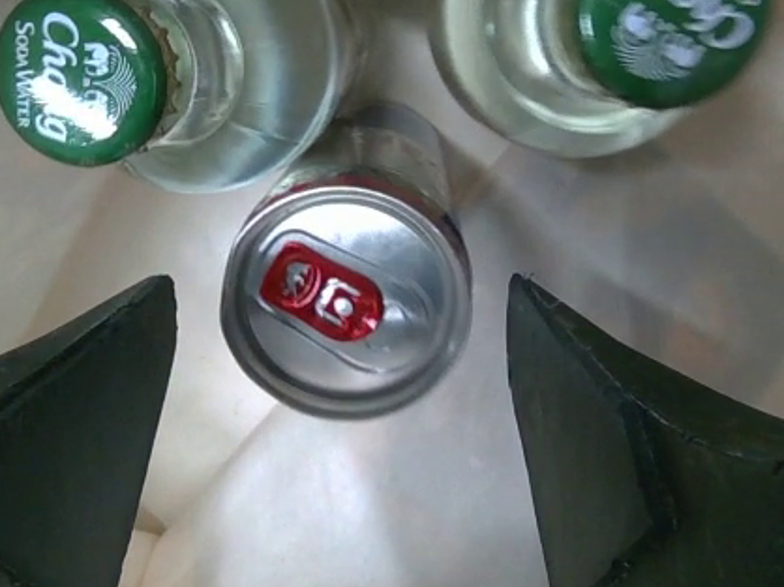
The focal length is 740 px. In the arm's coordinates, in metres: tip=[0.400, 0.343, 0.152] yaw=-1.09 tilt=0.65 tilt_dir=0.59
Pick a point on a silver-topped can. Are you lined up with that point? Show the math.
Silver-topped can: at (346, 276)
Spot straight below the gripper: (337, 293)
Offset right in the picture ≈ 0.002 m
Offset up in the picture ≈ 0.004 m
Picture right, in the arm's axes = (cos(yaw), sin(yaw)) = (cos(-1.09), sin(-1.09)) = (0.462, -0.887)
Picture up, in the arm's axes = (-sin(yaw), cos(yaw)) = (0.887, 0.462)
Move = offset right × picture right + offset up × picture up = 0.002 × (0.462, -0.887) + 0.004 × (0.887, 0.462) = (0.004, 0.000) m
Target = tip + move = (0.400, 0.343) + (0.004, 0.000) = (0.404, 0.343) m
Distance to move = √(0.004² + 0.000²) = 0.004 m
Lined up (within 0.02 m)? 0.004 < 0.02, so yes
